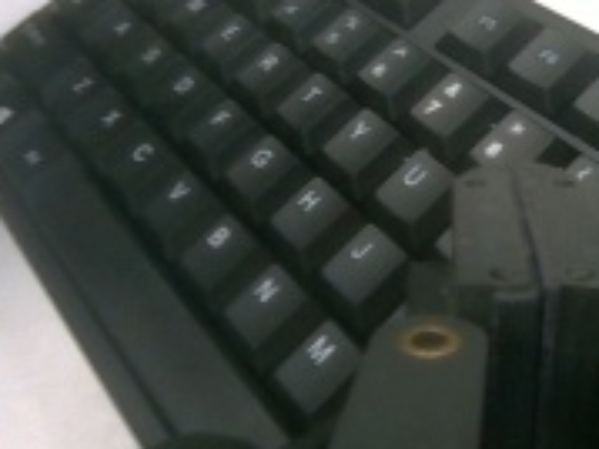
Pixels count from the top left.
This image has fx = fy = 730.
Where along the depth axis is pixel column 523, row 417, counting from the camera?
7.8 cm.
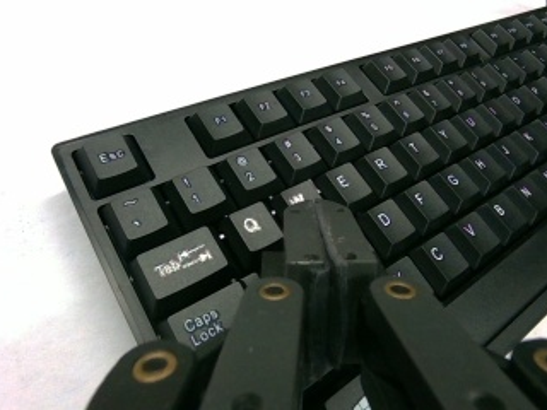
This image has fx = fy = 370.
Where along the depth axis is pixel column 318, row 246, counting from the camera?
7.9 cm.
